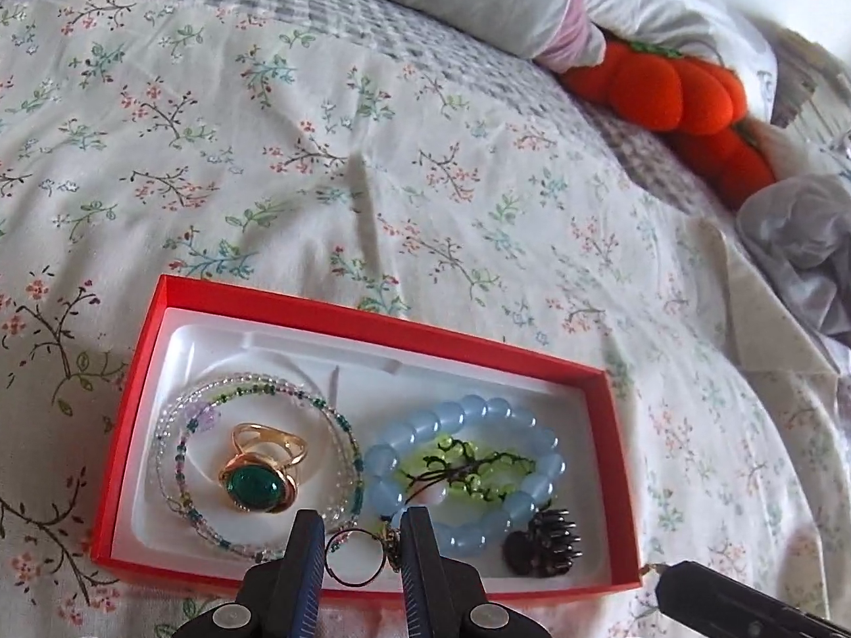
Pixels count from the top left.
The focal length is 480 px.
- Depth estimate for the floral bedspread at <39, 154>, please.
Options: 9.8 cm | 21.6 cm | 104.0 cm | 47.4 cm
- 21.6 cm
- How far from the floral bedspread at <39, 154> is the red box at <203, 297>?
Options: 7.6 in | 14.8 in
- 7.6 in
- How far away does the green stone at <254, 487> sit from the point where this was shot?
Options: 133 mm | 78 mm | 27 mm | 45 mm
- 133 mm
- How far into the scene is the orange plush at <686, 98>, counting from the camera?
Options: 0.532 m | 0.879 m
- 0.532 m
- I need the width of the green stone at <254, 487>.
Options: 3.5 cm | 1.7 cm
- 1.7 cm
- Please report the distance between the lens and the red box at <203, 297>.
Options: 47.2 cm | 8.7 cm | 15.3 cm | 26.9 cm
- 15.3 cm
